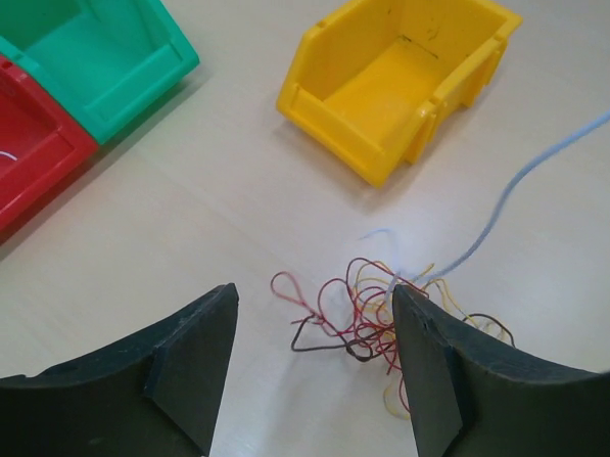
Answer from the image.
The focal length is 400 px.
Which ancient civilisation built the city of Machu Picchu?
The Inca.

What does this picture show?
Two black gripper fingers are over a pale surface near a tangle of coloured strands, with a light blue strand stretching off to the right and red, green and yellow plastic bins beyond.

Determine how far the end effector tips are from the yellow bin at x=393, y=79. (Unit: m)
0.316

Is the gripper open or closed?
The gripper is open.

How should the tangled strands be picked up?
Pinch gently and lift slowly.

